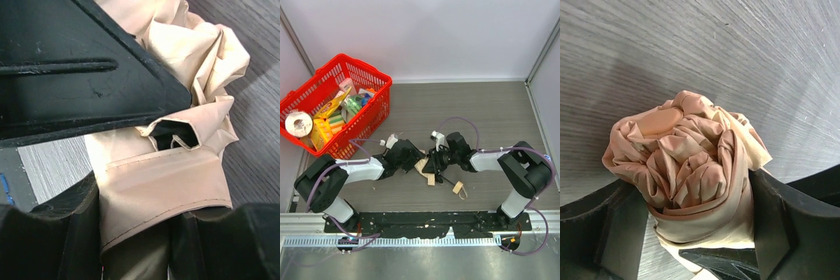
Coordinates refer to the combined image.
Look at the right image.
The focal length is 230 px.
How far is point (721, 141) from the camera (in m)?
0.108
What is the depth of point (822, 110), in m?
0.336
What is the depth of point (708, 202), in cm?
9.9
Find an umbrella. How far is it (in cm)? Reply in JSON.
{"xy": [684, 151], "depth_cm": 10.2}
